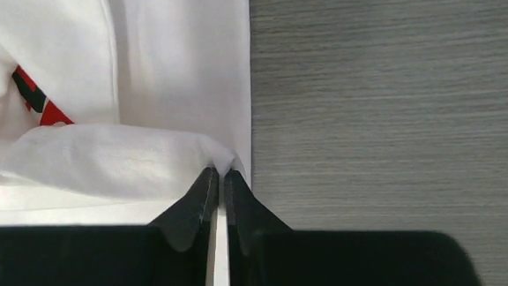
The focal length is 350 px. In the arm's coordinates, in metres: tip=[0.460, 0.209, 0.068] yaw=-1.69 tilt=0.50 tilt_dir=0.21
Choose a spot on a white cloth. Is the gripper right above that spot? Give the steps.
White cloth: at (123, 17)
Where the gripper would land: (235, 135)
Offset right in the picture ~ -0.055 m
Offset up in the picture ~ 0.061 m
Picture right, in the arm's axes = (cos(yaw), sin(yaw)) = (cos(-1.69), sin(-1.69)) = (-0.119, -0.993)
Picture up, in the arm's axes = (-sin(yaw), cos(yaw)) = (0.993, -0.119)
Move = offset right * picture right + offset up * picture up = -0.055 * (-0.119, -0.993) + 0.061 * (0.993, -0.119) = (0.067, 0.047) m
Goal = tip + move = (0.460, 0.209) + (0.067, 0.047) = (0.527, 0.256) m
Distance to move = sqrt(0.067**2 + 0.047**2) = 0.082 m
Lined up (within 0.02 m)? 0.082 >= 0.02, so no
